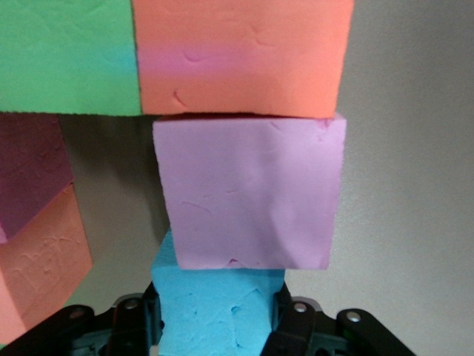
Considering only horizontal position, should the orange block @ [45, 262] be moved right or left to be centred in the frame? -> Right
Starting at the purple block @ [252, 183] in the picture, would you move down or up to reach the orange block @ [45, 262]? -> Down
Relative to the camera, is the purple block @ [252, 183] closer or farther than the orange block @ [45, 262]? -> Closer
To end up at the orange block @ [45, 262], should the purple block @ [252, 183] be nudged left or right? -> Left
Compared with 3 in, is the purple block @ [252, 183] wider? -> No
